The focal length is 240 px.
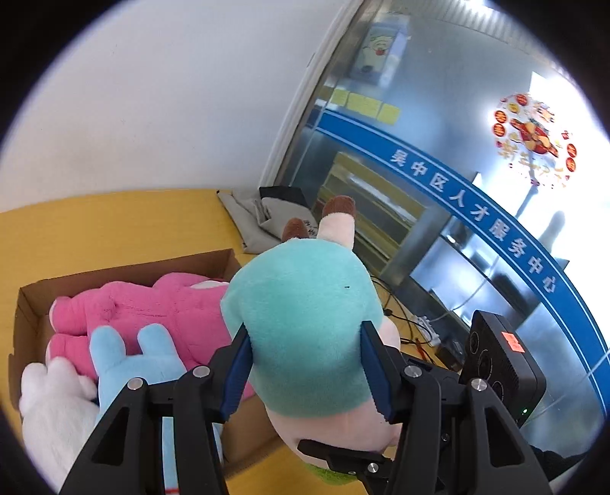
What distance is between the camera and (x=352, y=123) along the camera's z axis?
29.23 inches

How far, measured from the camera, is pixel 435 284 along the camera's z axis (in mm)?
659

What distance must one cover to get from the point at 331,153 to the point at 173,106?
0.60 m

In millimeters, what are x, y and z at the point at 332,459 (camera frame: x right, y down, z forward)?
(15, 108, 95)

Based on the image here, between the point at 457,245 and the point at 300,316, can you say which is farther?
the point at 457,245

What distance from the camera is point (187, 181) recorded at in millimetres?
724

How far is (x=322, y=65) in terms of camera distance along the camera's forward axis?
67.0cm

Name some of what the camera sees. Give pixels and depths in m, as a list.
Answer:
- cardboard box [214,262]: 0.435 m

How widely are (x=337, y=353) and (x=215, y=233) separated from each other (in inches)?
23.18

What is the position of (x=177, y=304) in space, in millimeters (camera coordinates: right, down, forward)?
(-175, 55, 285)

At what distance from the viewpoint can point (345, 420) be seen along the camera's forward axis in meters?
0.10

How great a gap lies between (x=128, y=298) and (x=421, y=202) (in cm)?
75.4

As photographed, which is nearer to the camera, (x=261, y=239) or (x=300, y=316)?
(x=300, y=316)

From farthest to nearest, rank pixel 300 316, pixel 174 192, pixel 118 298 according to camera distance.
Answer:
pixel 174 192 → pixel 118 298 → pixel 300 316

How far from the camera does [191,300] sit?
29.2cm

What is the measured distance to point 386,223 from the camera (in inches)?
29.51

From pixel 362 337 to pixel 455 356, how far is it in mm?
645

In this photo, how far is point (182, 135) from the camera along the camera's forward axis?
0.59m
